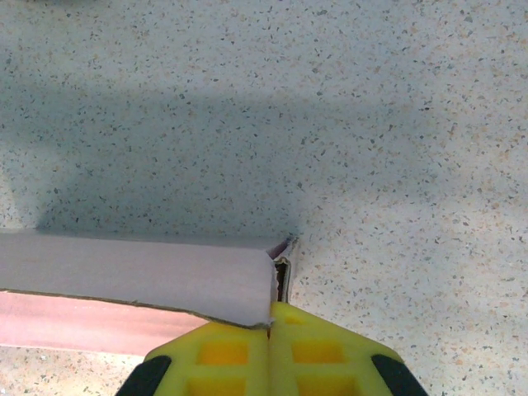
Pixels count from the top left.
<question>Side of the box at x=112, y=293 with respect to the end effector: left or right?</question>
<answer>Left.</answer>
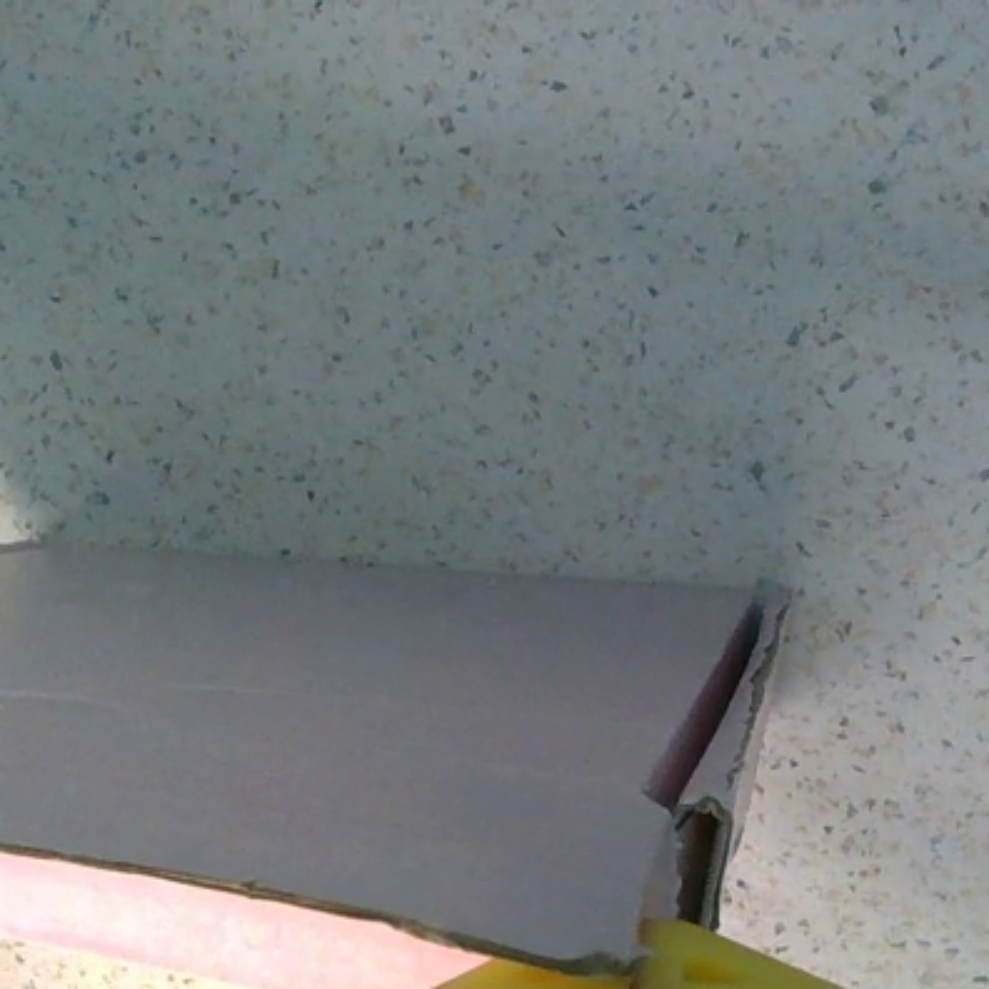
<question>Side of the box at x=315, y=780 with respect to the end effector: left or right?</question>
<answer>Left.</answer>
